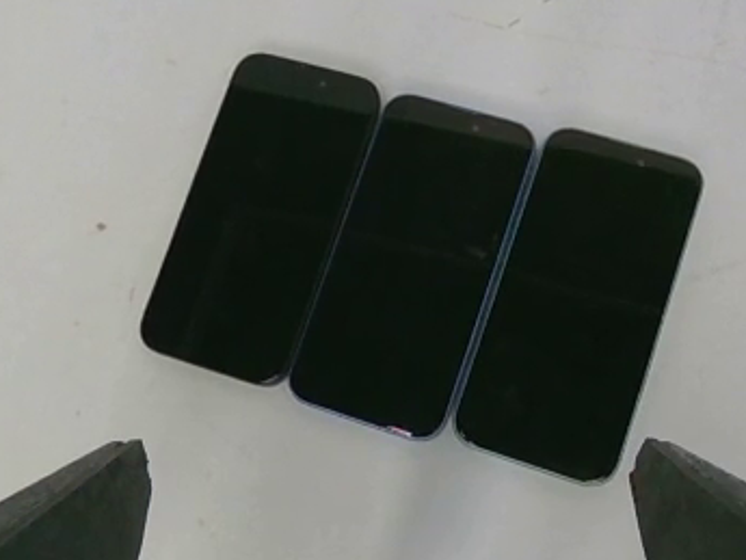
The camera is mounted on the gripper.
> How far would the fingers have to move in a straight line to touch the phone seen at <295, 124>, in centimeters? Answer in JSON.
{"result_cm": 27.1}
